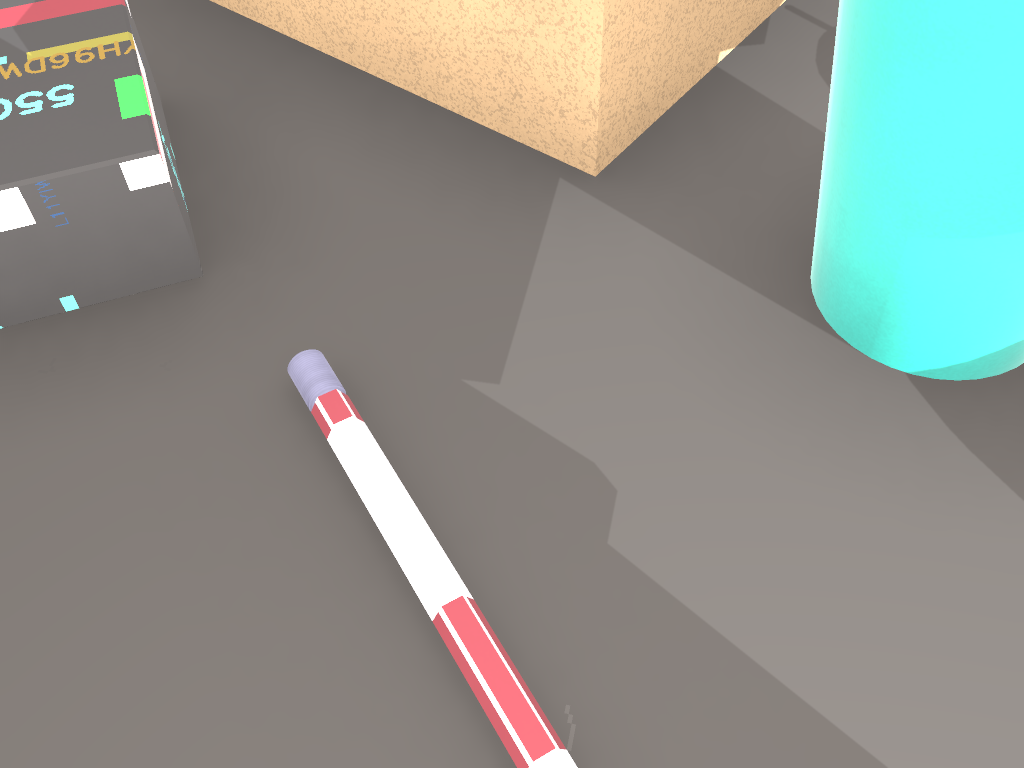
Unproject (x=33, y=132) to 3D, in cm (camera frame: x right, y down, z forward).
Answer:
(-10.2, -5.4, 21.9)

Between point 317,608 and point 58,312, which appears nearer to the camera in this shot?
point 317,608

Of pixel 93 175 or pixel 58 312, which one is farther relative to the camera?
pixel 58 312

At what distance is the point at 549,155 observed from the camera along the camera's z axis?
26.7cm

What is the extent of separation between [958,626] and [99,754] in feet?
0.494

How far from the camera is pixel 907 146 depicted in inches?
6.95

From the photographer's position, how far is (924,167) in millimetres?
177

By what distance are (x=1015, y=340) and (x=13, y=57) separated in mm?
230

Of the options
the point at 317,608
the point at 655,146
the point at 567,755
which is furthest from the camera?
the point at 655,146

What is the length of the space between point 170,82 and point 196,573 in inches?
6.44

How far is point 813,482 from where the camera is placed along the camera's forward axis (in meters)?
0.202

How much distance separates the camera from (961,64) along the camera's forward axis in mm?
158

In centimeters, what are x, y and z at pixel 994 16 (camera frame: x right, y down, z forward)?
(7.0, -5.4, 14.9)

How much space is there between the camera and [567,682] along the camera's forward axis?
17.7cm

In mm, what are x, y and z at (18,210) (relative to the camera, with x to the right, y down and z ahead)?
(-103, -36, 213)

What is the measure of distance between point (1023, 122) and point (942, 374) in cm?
7.0

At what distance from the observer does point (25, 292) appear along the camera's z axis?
8.98 inches

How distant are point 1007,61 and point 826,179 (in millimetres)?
57

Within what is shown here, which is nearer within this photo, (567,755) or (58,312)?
(567,755)

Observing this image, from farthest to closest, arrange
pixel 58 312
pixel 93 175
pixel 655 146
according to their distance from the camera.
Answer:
pixel 655 146
pixel 58 312
pixel 93 175

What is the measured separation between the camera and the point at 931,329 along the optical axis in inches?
8.09

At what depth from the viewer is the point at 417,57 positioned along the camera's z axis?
0.275 meters

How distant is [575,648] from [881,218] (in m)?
0.098
